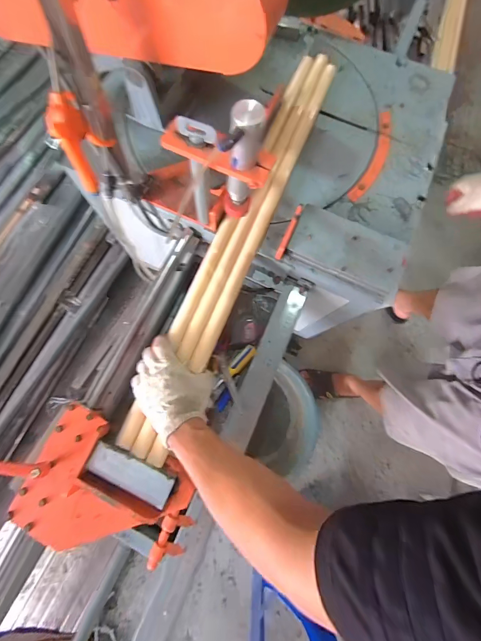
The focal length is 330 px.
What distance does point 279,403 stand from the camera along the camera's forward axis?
1201 mm

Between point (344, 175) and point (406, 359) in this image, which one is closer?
point (344, 175)

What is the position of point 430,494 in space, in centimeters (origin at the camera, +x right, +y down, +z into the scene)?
(63.1, 55.4, 126.3)

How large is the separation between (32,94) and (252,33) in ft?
4.71

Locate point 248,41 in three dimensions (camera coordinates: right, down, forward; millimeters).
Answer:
(9, -313, 319)

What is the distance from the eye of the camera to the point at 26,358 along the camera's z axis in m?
1.24

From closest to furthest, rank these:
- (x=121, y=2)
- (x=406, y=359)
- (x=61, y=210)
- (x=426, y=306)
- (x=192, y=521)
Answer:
(x=121, y=2), (x=192, y=521), (x=426, y=306), (x=61, y=210), (x=406, y=359)

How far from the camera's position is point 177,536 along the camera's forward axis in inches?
23.83

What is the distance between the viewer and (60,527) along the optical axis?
0.56 metres

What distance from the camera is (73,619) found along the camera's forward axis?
120.8cm

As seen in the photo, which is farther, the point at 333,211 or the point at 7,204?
the point at 7,204

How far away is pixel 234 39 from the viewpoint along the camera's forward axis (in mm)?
326

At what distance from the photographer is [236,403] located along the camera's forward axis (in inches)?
26.18

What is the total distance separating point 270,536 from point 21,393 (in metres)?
1.22

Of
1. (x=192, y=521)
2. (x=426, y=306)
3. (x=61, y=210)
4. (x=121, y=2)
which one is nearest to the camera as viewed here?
(x=121, y=2)

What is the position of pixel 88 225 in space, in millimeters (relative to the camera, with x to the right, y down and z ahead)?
(-589, -380, 1220)

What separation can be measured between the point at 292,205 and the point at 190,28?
0.37 meters

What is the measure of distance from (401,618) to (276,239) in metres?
0.53

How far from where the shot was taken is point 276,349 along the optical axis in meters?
0.68

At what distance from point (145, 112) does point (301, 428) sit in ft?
3.45

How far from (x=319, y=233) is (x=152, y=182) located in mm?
347

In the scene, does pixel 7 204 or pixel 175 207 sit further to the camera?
pixel 7 204

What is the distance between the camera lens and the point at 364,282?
61.2 cm
